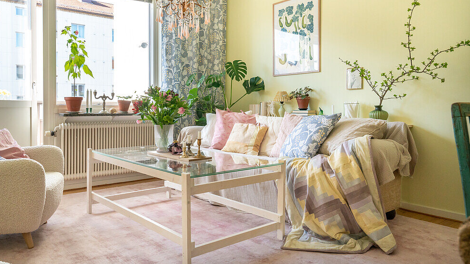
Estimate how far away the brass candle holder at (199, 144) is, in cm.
248.4
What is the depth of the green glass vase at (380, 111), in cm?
310.5
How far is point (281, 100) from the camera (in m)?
4.070
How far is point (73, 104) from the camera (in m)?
3.803
